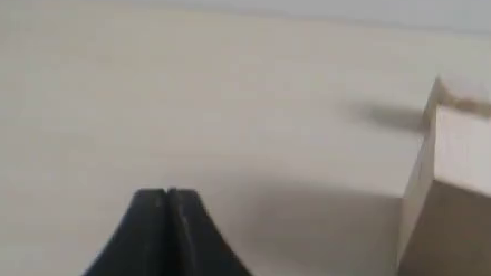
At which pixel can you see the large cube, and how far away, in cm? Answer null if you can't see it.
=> (469, 209), 31.5 centimeters
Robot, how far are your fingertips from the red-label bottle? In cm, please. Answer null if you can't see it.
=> null
